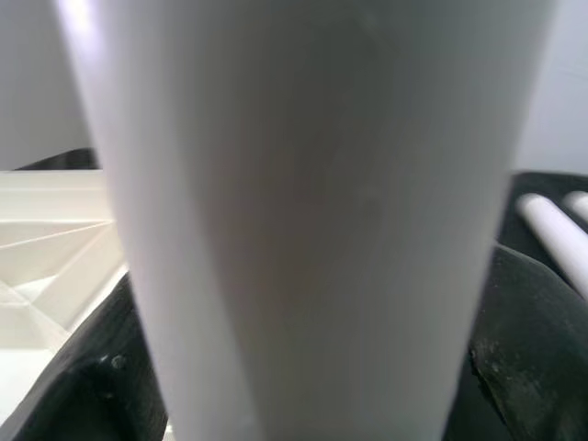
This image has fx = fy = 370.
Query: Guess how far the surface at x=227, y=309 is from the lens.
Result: 5.9 cm from the camera.
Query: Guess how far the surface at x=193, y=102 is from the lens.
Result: 5.2 cm from the camera.
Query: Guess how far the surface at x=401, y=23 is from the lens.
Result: 4.6 cm from the camera.
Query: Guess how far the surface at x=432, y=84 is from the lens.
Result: 4.9 cm from the camera.
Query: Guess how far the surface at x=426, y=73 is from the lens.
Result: 4.9 cm from the camera.
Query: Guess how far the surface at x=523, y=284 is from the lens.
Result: 6.5 cm from the camera.
